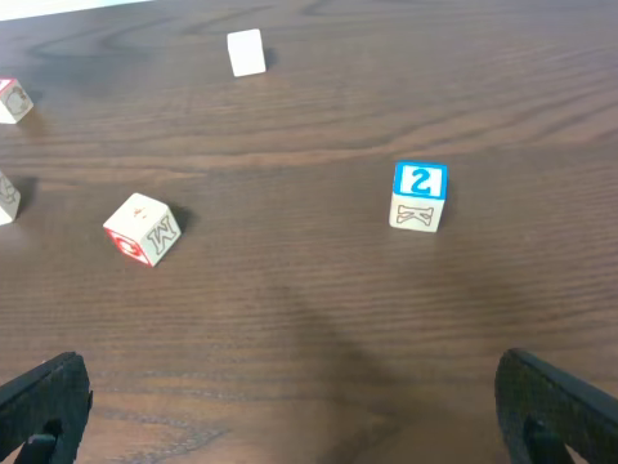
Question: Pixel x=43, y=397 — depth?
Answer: 7.8 cm

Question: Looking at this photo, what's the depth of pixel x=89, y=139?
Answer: 35.4 cm

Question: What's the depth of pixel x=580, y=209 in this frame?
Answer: 26.7 cm

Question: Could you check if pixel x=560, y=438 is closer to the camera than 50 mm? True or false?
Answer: false

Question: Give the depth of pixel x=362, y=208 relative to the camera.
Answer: 28.1 cm

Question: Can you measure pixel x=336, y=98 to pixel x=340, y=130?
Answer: 4.4 cm

